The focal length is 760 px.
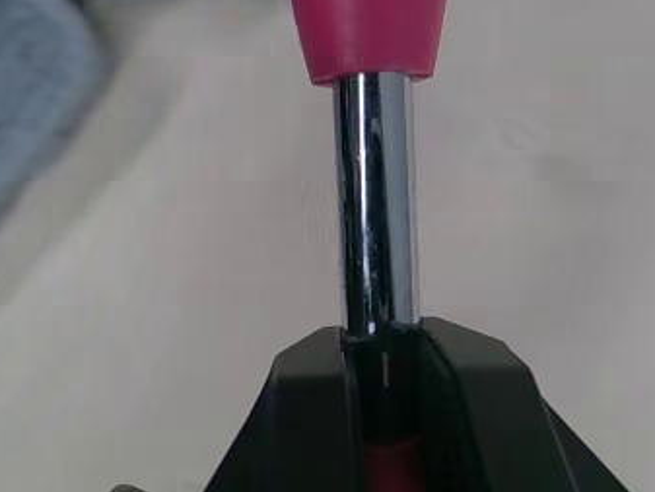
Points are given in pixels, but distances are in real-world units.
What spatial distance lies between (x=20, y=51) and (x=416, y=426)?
15.0cm

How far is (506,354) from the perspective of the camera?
3.29 inches

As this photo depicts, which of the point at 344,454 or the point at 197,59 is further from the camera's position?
the point at 197,59

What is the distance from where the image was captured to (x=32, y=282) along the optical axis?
0.690 feet

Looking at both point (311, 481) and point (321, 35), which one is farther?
point (321, 35)

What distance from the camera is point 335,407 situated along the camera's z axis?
0.07 meters

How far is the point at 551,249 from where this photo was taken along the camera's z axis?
198mm

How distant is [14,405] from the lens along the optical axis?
0.21 metres

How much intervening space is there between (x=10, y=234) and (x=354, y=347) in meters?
0.15

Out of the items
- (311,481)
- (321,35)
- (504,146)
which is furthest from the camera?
(504,146)

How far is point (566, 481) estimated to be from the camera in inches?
2.53

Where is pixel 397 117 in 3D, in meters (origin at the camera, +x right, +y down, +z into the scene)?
(0.008, -0.015, 0.093)

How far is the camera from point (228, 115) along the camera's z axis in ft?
0.66

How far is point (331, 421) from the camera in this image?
71 mm

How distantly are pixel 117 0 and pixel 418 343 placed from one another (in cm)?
14.5

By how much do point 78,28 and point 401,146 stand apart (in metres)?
0.12

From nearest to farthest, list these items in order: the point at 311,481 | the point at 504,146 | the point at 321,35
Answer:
the point at 311,481 → the point at 321,35 → the point at 504,146

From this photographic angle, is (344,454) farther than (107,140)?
No

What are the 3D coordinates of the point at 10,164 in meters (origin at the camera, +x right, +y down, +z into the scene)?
(-0.079, -0.020, 0.188)

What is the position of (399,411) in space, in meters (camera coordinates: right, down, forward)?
(0.009, 0.020, 0.093)

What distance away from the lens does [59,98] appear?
18.5 centimetres

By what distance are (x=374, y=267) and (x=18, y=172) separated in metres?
0.13

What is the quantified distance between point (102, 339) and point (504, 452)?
0.538ft
